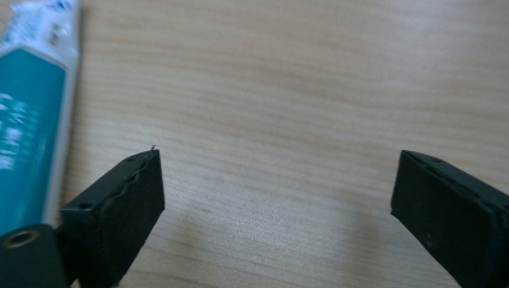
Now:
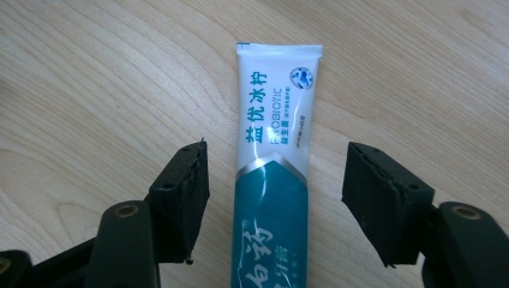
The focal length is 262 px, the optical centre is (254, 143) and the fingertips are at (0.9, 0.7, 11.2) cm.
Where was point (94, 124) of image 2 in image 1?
out of view
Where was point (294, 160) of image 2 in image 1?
[46, 49]
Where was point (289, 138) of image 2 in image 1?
[38, 36]
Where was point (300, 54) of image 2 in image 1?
out of view
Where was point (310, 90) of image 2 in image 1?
[68, 13]
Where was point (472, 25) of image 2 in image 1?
out of view
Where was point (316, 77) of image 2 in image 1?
[77, 9]
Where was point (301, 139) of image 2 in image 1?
[61, 42]
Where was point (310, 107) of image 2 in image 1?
[69, 22]
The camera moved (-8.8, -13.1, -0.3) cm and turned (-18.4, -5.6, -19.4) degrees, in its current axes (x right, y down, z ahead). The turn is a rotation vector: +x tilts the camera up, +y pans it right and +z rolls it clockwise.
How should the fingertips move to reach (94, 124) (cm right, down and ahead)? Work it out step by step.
In image 1: out of view, so can't triangulate
Depth by eye ≈ 14.1 cm
Right of the camera = (x - centre x) × depth / focal length = (94 - 254) × 14.1 / 262 = -8.6 cm
Down from the camera = (y - centre y) × depth / focal length = (124 - 143) × 14.1 / 262 = -1.0 cm
From the fingertips = (right, down, depth) - fingertips = (-8.6, -1.0, 14.1) - (0.9, 0.7, 11.2) = (-9.5, -1.7, 2.9) cm
Between the fingers? no
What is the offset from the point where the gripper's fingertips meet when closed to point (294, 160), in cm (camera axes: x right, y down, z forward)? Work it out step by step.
In image 1: (46, 49)
Lens distortion: small
Corrected for the turn = (46, 49) rotated by (18.4, 5.6, 19.4) degrees = (106, -126)
Shift in y = -126 - 160 = -286 px
Pixels from centre = -126 - 143 = -269 px
Depth = (focal length × move down - pixels from centre × move ahead) / shift = (262 × (-13.1) - (-269) × (-0.3)) / (-286) = (-3432.2 - 80.7) / (-286) = -3512.9 / (-286) = 12.3 cm
Right of the camera = (x - centre x) × depth / focal length = (294 - 254) × 12.3 / 262 = 1.9 cm
Down from the camera = (y - centre y) × depth / focal length = (160 - 143) × 12.3 / 262 = 0.8 cm
From the fingertips = (right, down, depth) - fingertips = (1.9, 0.8, 12.3) - (0.9, 0.7, 11.2) = (1.0, 0.1, 1.1) cm
Between the fingers? maybe
